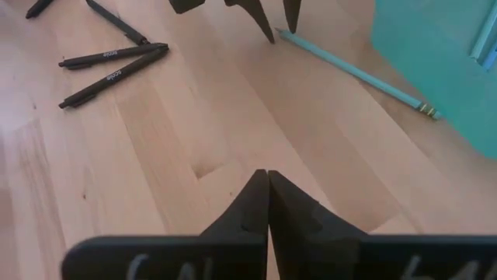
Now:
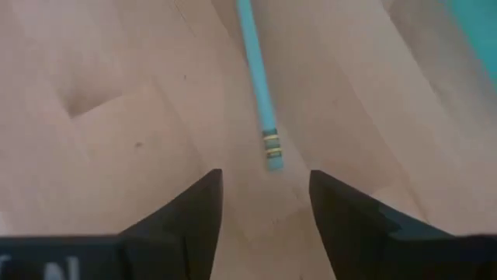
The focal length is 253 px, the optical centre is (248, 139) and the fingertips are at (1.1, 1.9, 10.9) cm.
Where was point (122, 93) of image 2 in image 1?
[223, 164]
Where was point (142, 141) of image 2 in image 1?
[232, 192]
